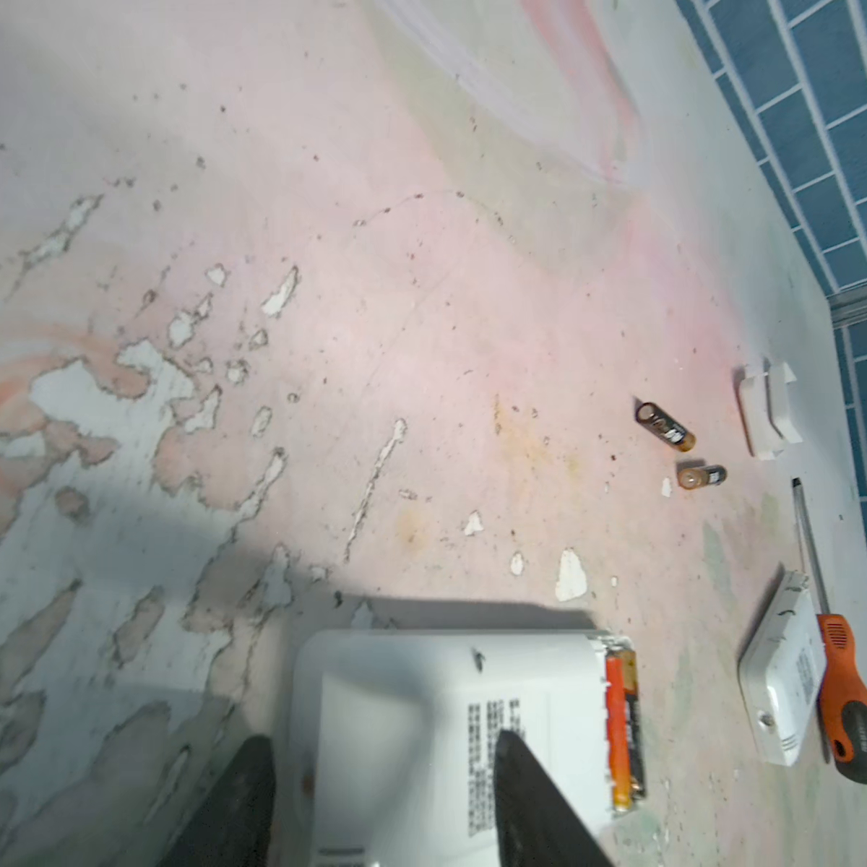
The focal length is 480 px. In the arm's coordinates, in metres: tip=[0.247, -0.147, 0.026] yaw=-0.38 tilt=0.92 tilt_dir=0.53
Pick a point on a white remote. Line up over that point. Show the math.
White remote: at (453, 676)
Where the gripper would land: (365, 752)
Offset right in the picture ≈ 0.025 m
Offset up in the picture ≈ 0.011 m
Picture right, in the arm's axes = (cos(yaw), sin(yaw)) = (cos(-0.38), sin(-0.38)) = (0.929, -0.371)
Picture up, in the arm's axes = (-sin(yaw), cos(yaw)) = (0.371, 0.929)
Move = offset right × picture right + offset up × picture up = 0.025 × (0.929, -0.371) + 0.011 × (0.371, 0.929) = (0.027, 0.001) m
Target = tip + move = (0.247, -0.147) + (0.027, 0.001) = (0.274, -0.146) m
Distance to move = √(0.027² + 0.001²) = 0.027 m
Lined up before the move (within 0.02 m)? 0.027 ≥ 0.02, so no
